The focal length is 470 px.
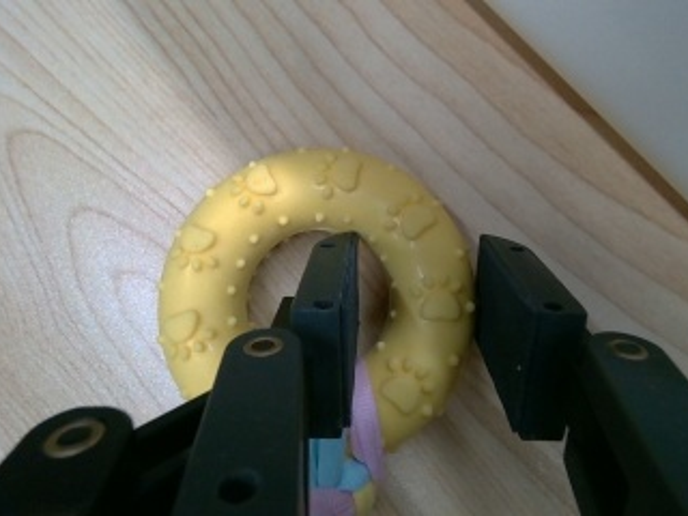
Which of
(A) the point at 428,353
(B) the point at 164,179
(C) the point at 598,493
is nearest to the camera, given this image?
(C) the point at 598,493

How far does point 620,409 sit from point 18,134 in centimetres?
15.3

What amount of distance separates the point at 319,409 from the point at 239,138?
0.080m

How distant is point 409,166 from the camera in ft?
0.391

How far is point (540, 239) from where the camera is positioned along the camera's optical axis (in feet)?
0.369

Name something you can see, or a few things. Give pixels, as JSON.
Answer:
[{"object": "knobbly yellow rubber ring", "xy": [237, 226]}]

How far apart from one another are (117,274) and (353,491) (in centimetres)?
8.2

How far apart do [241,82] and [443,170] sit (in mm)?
60

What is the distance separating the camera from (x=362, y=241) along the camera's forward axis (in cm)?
10.0

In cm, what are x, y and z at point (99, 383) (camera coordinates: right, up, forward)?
(-5.9, -3.1, 11.8)

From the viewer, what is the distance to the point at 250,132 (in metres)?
0.125

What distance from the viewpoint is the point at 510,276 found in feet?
0.256

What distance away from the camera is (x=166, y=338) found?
0.288ft

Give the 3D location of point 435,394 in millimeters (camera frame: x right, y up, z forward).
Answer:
(16, -24, 82)

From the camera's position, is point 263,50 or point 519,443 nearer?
point 519,443

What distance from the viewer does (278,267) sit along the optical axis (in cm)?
11.2

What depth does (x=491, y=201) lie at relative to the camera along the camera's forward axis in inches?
4.55

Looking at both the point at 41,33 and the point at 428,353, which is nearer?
the point at 428,353
